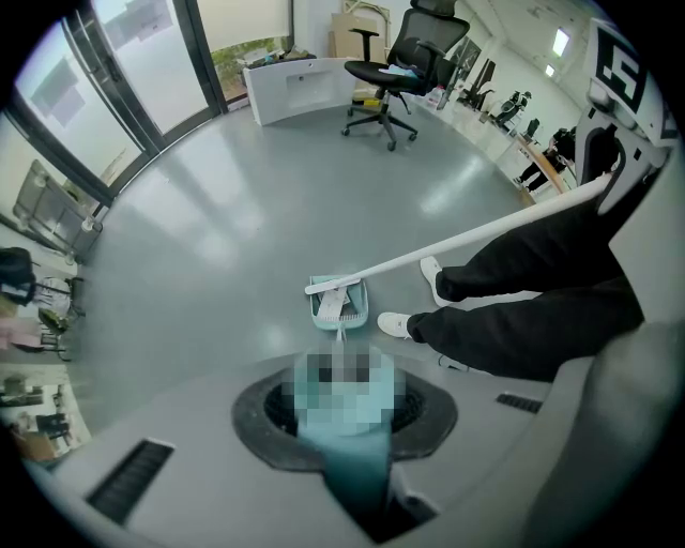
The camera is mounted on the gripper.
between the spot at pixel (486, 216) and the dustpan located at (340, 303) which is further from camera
spot at pixel (486, 216)

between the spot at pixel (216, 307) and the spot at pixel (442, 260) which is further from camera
spot at pixel (442, 260)

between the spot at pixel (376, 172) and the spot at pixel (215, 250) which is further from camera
spot at pixel (376, 172)

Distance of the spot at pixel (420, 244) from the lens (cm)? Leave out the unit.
85.3

